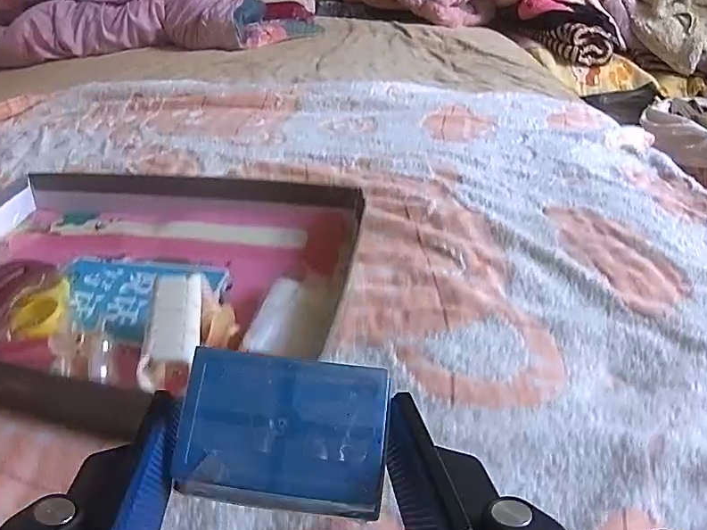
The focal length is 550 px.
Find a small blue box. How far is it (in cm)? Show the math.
Location: (269, 432)
Opposite edges: (180, 420), (384, 445)
Size in the image = √((384 − 180)² + (445 − 420)²) = 206 px
True size ≈ 4.0 cm
Distance from the camera = focal length × true size ÷ size in the image = 550 × 4.0 ÷ 206 = 10.7 cm
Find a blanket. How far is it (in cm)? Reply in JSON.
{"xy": [686, 20], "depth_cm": 113.9}
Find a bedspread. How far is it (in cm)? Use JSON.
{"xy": [581, 323], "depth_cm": 29.9}
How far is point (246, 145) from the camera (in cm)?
59.2
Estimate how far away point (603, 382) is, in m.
0.26
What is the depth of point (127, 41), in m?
1.30
